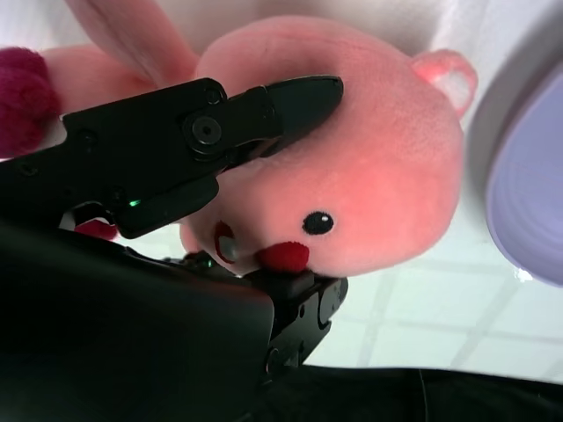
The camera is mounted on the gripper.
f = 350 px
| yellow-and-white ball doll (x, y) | Not in frame. |
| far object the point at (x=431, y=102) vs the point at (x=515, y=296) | The point at (x=515, y=296). |
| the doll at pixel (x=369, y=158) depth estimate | 113 mm. |
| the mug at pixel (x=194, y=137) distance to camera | Can't see any mug. |
